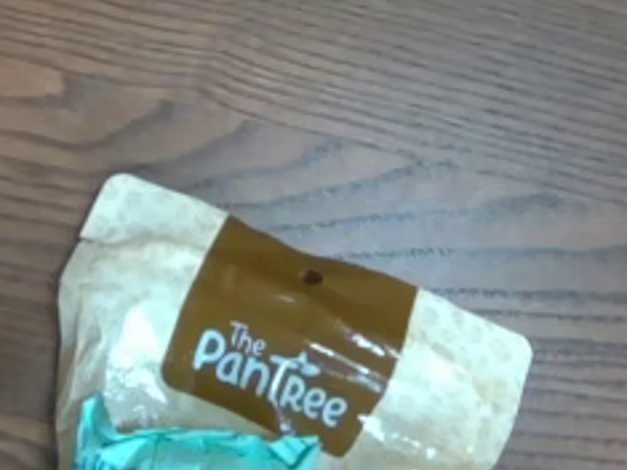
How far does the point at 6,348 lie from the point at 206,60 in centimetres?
12.5

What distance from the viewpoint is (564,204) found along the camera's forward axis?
33.2 centimetres

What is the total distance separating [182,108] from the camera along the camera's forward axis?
1.022 feet

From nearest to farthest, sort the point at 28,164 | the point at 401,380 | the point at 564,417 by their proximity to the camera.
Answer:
the point at 401,380, the point at 28,164, the point at 564,417

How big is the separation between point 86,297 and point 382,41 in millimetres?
144

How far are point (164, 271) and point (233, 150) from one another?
5.8 centimetres

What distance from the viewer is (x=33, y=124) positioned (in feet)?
0.989

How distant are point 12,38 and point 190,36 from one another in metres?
0.064

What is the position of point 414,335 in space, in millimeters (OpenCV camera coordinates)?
(32, 33, 286)

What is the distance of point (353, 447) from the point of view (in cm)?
27.7

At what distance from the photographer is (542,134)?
0.334 meters

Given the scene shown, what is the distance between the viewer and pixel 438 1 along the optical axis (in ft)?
1.092

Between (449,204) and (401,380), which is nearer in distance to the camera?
(401,380)

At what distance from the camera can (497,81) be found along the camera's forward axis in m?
0.333

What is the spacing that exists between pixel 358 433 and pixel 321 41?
0.142 m

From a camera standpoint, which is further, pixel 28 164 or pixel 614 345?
pixel 614 345

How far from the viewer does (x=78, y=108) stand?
0.305 metres

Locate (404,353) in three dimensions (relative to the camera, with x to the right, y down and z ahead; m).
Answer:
(0.028, 0.038, 0.282)

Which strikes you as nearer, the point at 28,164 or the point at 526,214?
the point at 28,164

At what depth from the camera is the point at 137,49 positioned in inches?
12.25

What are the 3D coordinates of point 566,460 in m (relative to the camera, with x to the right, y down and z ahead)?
(0.091, 0.082, 0.321)

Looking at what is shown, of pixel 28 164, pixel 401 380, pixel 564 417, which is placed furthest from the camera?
pixel 564 417

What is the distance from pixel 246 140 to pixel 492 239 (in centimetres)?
9.6
